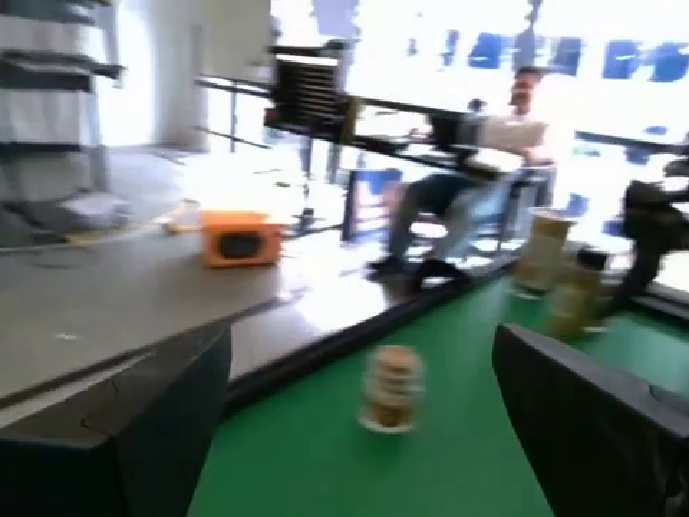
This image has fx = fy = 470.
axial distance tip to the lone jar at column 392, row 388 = 19 cm
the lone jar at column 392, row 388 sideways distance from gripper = Right by 4 cm
